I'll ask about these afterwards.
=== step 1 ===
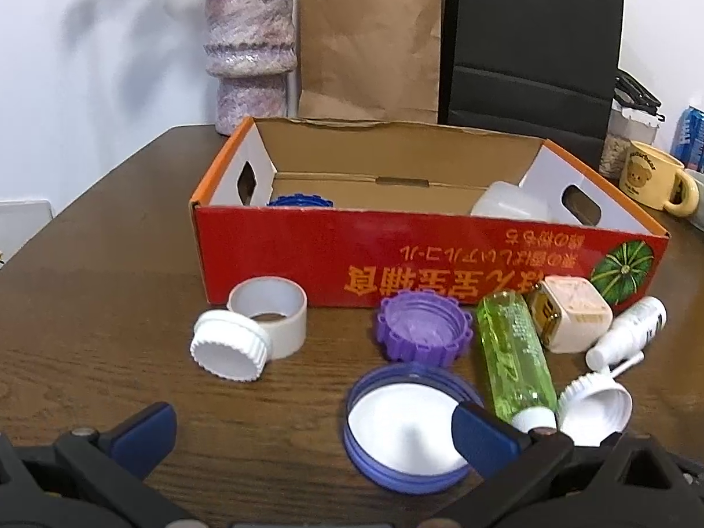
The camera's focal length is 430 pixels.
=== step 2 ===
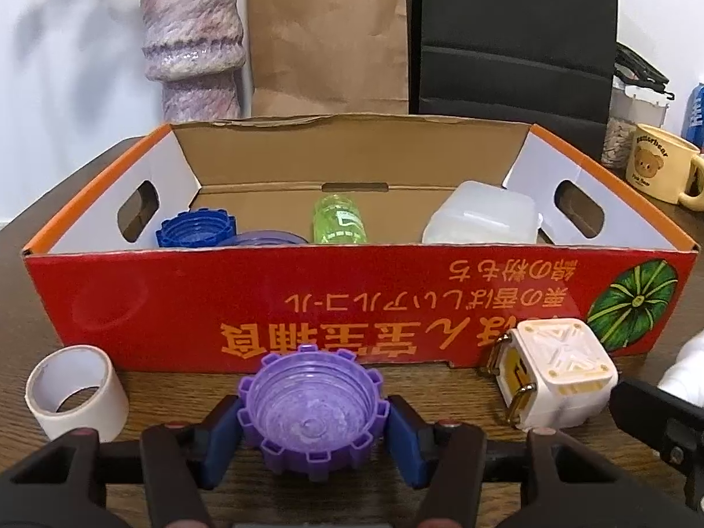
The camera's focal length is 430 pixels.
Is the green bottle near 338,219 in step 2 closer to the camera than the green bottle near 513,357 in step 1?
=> No
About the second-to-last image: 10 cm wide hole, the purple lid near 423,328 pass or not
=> Yes
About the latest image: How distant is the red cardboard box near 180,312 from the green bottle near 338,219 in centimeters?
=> Approx. 12.0 cm
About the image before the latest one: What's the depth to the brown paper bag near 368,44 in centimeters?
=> Approx. 54.4 cm
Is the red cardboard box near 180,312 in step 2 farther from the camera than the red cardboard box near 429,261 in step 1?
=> No
